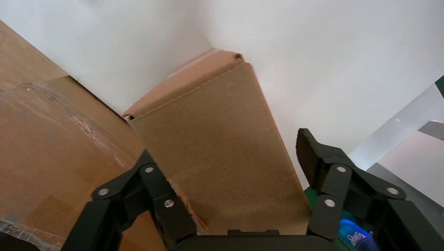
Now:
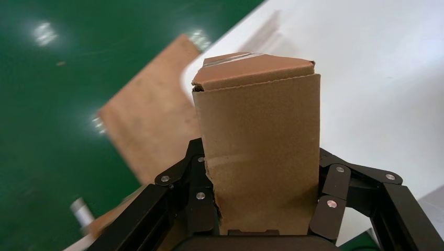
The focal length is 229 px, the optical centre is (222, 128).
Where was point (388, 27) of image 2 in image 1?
out of view
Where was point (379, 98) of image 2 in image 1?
out of view
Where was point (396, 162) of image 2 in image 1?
[360, 90]
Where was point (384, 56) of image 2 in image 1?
out of view
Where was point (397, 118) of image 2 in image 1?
[364, 20]
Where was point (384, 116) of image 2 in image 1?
[345, 18]
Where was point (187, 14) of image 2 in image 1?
out of view
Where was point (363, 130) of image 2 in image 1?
[316, 47]
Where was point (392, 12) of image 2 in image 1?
out of view
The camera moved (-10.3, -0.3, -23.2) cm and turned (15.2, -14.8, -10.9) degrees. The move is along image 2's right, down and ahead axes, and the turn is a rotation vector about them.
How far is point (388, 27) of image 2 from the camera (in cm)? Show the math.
Match in image 1: out of view, so can't triangulate
Depth by eye ~ 46.7 cm
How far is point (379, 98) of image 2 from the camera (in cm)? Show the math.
Match in image 1: out of view, so can't triangulate
Depth by eye ~ 49.5 cm
